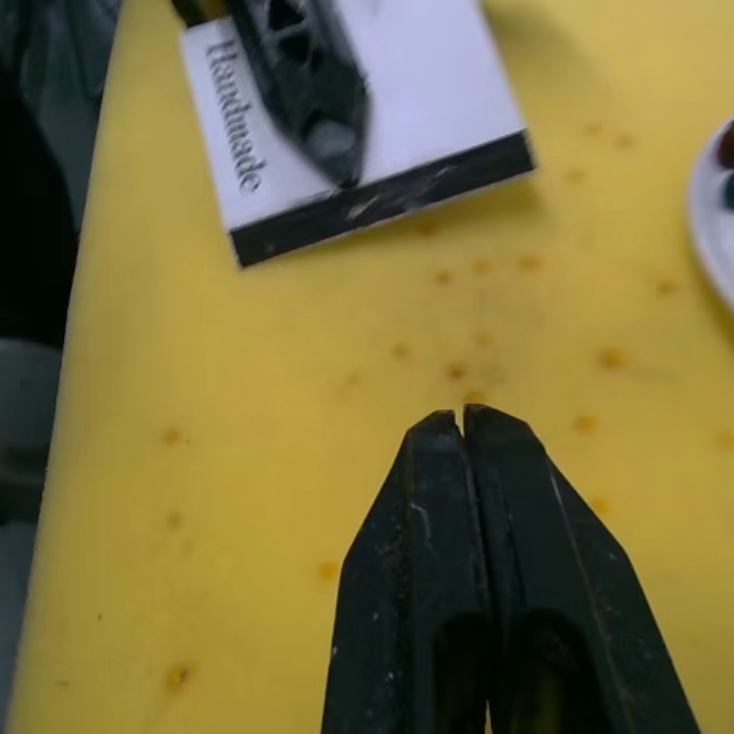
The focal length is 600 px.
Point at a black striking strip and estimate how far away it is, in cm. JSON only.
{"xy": [381, 199], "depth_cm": 15.6}
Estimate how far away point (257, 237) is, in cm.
15.6
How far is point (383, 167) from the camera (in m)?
0.16
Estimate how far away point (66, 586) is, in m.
0.12
